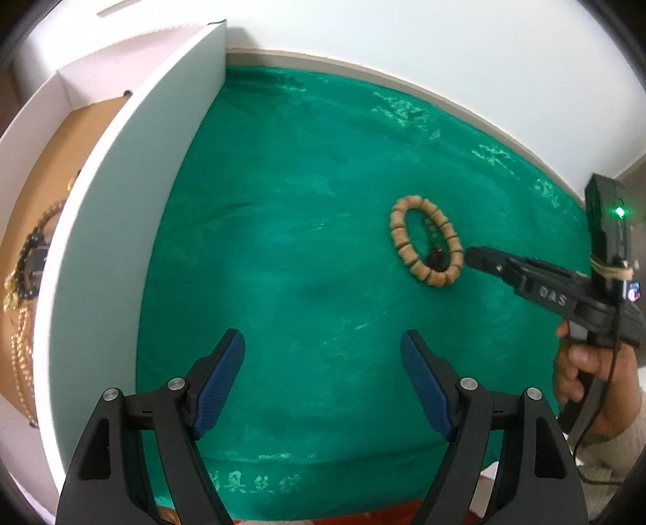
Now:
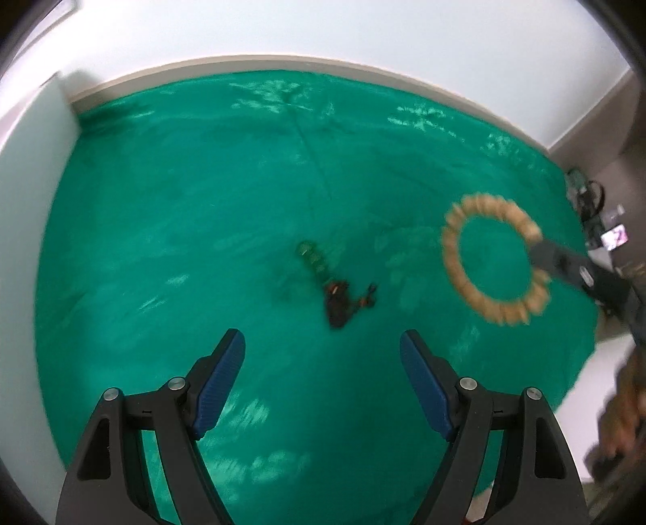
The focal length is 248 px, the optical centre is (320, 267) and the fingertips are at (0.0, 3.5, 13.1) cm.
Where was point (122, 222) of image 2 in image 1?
[288, 163]
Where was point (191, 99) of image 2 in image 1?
[340, 92]
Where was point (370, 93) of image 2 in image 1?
[464, 129]
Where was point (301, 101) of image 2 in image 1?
[420, 122]
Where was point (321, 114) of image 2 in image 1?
[432, 135]
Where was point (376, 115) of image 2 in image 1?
[465, 146]
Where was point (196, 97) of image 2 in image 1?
[345, 92]
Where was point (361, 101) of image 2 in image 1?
[457, 133]
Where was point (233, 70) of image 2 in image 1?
[377, 83]
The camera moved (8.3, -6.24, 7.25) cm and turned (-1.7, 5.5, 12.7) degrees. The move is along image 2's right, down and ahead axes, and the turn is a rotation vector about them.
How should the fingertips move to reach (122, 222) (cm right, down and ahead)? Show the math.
Same point in image 1: (288, 163)
Lens distortion: too large to triangulate
Estimated depth ≈ 14.9 cm
Right of the camera ≈ -15.8 cm
Down from the camera ≈ -3.6 cm
Offset = (right, down, depth) − fingertips = (-15.8, -3.6, 14.9) − (0.0, 3.5, 13.1) = (-15.8, -7.1, 1.8) cm
Is that point where the fingertips would close? no
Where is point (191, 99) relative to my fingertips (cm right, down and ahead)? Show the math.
Same point in image 1: (340, 92)
Lens distortion: too large to triangulate
Estimated depth ≈ 19.0 cm
Right of the camera ≈ -13.5 cm
Down from the camera ≈ -17.6 cm
Offset = (right, down, depth) − fingertips = (-13.5, -17.6, 19.0) − (0.0, 3.5, 13.1) = (-13.5, -21.1, 5.9) cm
Is that point where the fingertips would close? no
